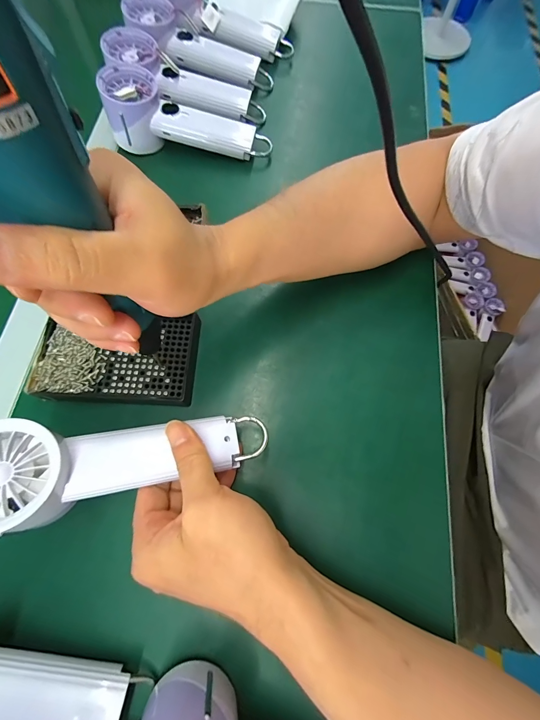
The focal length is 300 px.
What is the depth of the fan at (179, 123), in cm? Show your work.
Opposite edges: (99, 70), (268, 156)
Real size ~ 22.8 cm
Size in pixels = sqrt((268 - 99)**2 + (156 - 70)**2) = 190 px
Depth = focal length * real size / size in pixels = 300 * 22.8 / 190 = 36.0 cm
